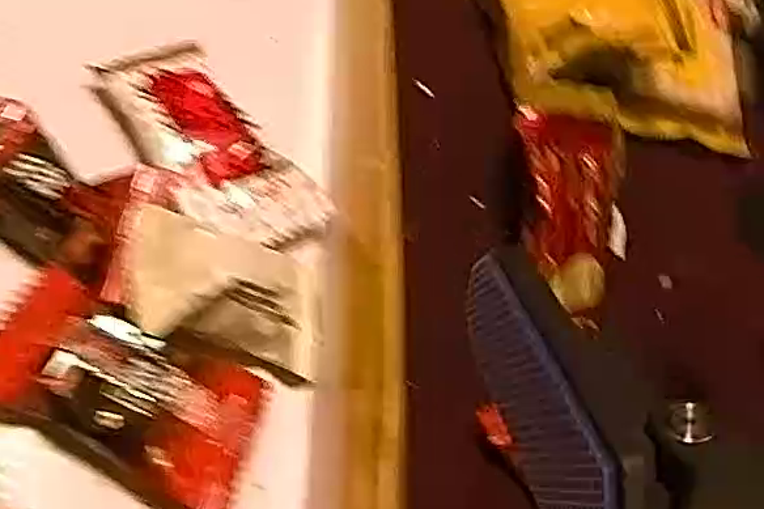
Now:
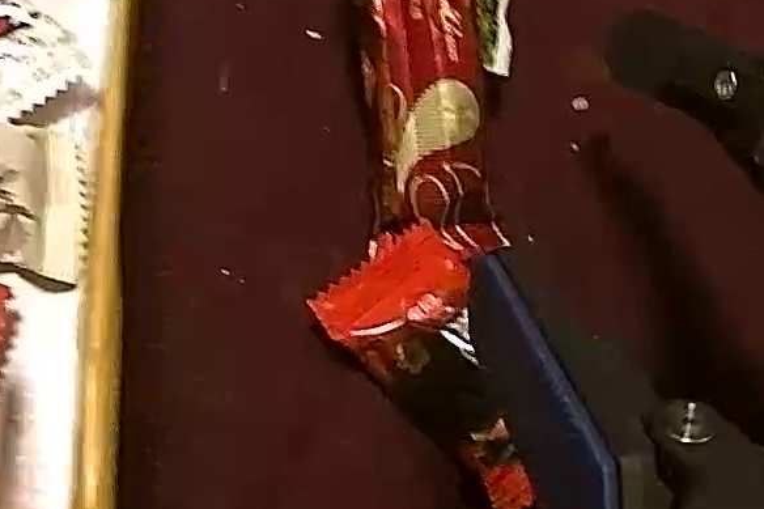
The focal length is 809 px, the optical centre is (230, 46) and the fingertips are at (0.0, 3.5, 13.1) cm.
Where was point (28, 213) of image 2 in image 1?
[293, 324]
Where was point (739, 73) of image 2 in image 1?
out of view
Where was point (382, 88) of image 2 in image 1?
[539, 257]
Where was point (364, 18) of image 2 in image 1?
[528, 199]
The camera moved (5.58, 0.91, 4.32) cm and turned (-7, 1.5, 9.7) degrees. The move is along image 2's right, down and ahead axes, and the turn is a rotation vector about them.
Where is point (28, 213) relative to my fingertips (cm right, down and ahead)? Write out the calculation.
Match in image 1: (293, 324)
Lens distortion: small
Corrected for the turn = (293, 324) rotated by (7, -1.5, -9.7) degrees = (306, 205)
Shift in x = 306 − 28 = 278 px
Pixels from centre = 306 − 230 = 76 px
Depth = (focal length × move right − pixels from centre × move ahead) / shift = (809 × 5.58 − 76 × 4.32) / 278 = (4514.22 − 328.32) / 278 = 4185.9 / 278 = 15.1 cm
Right of the camera ≈ -3.9 cm
Down from the camera ≈ 3.2 cm
Offset = (right, down, depth) − fingertips = (-3.9, 3.2, 15.1) − (0.0, 3.5, 13.1) = (-3.9, -0.3, 2.0) cm
Between the fingers? no
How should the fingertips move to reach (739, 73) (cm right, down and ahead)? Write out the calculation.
Match in image 1: out of view, so can't triangulate
Estimated depth ≈ 13.1 cm
Right of the camera ≈ 9.7 cm
Down from the camera ≈ 0.5 cm
Offset = (right, down, depth) − fingertips = (9.7, 0.5, 13.1) − (0.0, 3.5, 13.1) = (9.7, -3.0, 0.0) cm
Between the fingers? no
